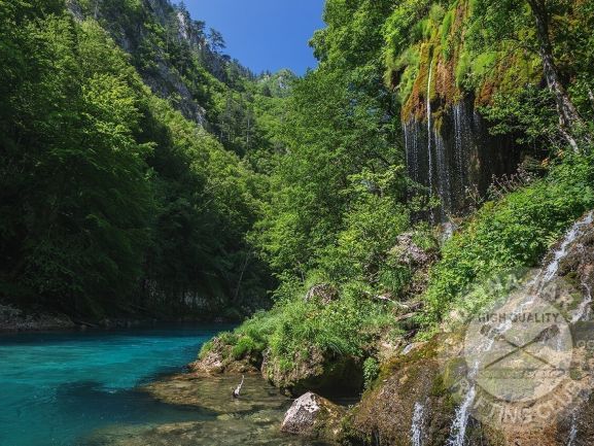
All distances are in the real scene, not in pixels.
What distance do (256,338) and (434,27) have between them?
13048 mm

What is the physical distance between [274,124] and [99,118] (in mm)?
10995

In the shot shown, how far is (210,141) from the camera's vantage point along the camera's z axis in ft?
221

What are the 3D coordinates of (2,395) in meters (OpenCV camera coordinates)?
(-6.33, 3.69, 9.54)

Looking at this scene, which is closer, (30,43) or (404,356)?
(404,356)

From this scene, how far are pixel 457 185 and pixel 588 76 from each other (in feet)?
16.2

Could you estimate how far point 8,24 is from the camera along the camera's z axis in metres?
24.0

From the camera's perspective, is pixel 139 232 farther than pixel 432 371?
Yes

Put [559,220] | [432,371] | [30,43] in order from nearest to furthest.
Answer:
1. [432,371]
2. [559,220]
3. [30,43]

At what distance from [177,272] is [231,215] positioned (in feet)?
32.1

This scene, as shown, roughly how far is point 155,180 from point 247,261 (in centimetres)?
1205

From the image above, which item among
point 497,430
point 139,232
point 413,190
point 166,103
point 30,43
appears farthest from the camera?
point 166,103

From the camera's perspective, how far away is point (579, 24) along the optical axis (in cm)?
1015

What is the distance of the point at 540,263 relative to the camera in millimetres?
6659

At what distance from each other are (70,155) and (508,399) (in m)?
25.5

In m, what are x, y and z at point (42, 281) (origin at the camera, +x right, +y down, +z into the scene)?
(-13.41, 3.09, 23.46)

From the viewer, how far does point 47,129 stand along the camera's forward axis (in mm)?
24535

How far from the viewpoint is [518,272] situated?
714 cm

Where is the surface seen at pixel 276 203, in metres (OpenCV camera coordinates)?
(-1.40, -1.32, 30.46)

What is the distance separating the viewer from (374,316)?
10889 millimetres

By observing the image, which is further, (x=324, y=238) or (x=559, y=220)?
(x=324, y=238)

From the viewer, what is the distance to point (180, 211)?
133 ft

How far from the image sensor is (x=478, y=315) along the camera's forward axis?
6485 mm
